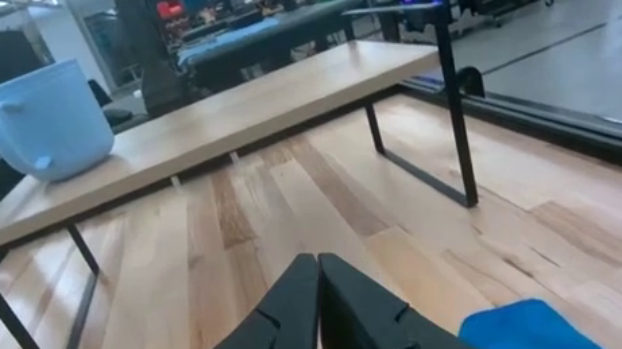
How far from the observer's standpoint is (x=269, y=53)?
3.626 ft

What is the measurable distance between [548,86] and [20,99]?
296.9cm

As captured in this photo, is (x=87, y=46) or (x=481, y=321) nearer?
(x=481, y=321)

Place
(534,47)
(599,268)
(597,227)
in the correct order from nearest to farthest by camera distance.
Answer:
(599,268), (597,227), (534,47)

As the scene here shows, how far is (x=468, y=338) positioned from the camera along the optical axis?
0.272m

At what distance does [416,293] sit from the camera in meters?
0.336

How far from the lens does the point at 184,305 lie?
40.8 cm

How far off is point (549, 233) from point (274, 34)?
34.74 inches

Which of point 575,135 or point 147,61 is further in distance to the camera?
point 147,61

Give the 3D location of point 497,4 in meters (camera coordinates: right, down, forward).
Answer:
(1.529, -1.404, 3.822)

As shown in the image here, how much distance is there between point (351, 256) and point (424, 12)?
8.47 inches

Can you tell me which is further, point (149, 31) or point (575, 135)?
point (149, 31)

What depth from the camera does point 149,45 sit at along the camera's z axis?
2.169 feet

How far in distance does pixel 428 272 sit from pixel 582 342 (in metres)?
0.118

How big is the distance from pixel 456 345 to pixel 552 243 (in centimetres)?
32.3

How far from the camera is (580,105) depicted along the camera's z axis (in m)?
2.410

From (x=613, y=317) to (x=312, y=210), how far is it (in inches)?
11.60

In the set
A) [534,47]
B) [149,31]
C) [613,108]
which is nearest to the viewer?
[149,31]

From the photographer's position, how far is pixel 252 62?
3.603ft

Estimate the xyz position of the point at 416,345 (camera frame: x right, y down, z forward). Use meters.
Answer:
(0.015, 0.024, 0.062)

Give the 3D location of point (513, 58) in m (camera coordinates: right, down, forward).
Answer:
(1.432, -0.824, 3.288)

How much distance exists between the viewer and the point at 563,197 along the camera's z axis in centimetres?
39.0

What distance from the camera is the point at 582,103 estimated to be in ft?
8.010
